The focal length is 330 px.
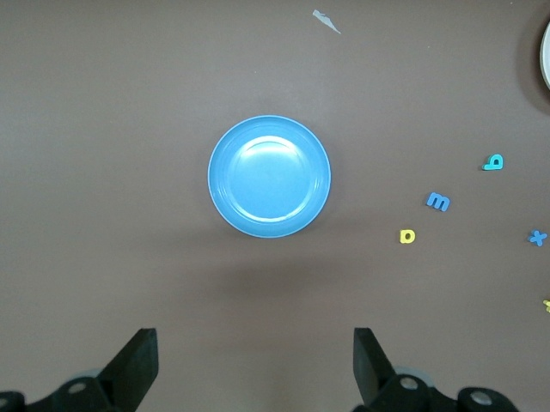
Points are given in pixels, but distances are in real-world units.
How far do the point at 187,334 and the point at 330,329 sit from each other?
257mm

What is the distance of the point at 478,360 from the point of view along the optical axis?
614 mm

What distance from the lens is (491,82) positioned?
542 mm

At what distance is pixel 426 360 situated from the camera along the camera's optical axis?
2.006ft

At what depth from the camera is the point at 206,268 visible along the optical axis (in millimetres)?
578

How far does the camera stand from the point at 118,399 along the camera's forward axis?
4.54 inches

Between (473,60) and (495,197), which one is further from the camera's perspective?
(495,197)

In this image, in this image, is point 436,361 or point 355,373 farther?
point 436,361

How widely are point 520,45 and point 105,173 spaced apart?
70.9 centimetres

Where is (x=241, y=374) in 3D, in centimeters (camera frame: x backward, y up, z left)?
(-60.9, -30.3, 6.6)

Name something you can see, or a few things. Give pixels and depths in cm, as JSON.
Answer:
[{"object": "empty blue plate", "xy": [268, 176], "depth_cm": 55.2}]

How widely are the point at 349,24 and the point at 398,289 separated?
453 mm

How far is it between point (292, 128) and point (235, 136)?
3.67 inches

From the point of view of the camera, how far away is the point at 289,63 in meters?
0.53

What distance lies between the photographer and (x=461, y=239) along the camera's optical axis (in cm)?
58.1

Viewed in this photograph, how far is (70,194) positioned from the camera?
0.56m

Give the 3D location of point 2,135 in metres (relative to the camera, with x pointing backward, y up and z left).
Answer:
(-0.538, 0.122, 0.449)
